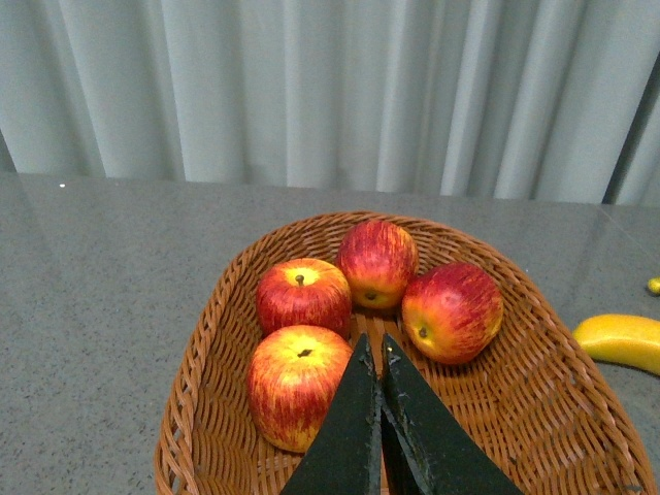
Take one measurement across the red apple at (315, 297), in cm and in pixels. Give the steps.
True span ≈ 6.7 cm
Endpoints: (257, 296), (350, 298)
Span in the image = √((350 − 257)² + (298 − 296)²) = 93 px
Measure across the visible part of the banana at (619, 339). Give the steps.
True span ≈ 4.0 cm
Endpoints: (614, 362), (625, 315)
Span in the image = √((625 − 614)² + (362 − 315)²) = 48 px
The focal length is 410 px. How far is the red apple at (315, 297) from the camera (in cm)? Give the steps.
Depth = focal length × true span / span in the image = 410 × 6.7 / 93 = 29.5 cm
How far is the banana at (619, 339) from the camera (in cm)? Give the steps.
Depth = focal length × true span / span in the image = 410 × 4.0 / 48 = 34.2 cm
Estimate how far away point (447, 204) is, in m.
0.61
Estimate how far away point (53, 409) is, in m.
0.29
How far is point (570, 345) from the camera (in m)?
0.26
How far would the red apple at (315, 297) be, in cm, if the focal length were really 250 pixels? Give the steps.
Depth = focal length × true span / span in the image = 250 × 6.7 / 93 = 18.0 cm
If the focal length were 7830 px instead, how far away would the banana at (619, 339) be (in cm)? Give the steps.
Depth = focal length × true span / span in the image = 7830 × 4.0 / 48 = 652.5 cm
